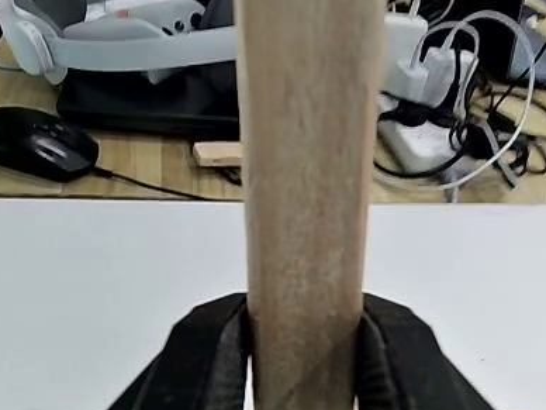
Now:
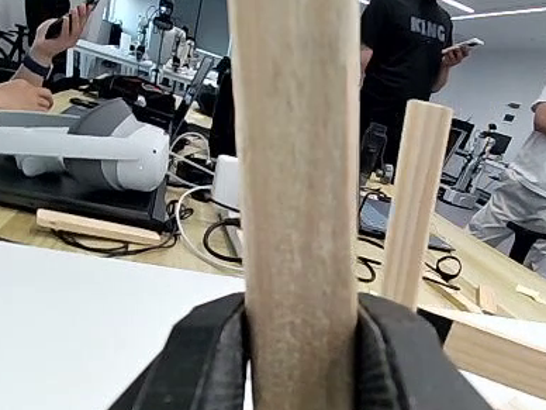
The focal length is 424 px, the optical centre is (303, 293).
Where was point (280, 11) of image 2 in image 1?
moved
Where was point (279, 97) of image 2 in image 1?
moved
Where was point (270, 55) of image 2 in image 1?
moved
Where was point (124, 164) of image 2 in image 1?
hidden
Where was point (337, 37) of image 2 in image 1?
moved
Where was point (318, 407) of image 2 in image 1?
moved
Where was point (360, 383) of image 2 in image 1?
on the gripper
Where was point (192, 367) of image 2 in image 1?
on the gripper
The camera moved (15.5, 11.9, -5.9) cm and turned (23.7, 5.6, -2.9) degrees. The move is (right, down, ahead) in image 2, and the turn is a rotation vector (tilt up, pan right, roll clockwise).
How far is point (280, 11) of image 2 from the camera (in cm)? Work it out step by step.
In image 1: it moved, so can't triangulate
Depth by eye: about 7.2 cm
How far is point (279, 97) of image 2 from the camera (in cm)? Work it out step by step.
In image 1: it moved, so can't triangulate
Depth by eye: about 7.5 cm
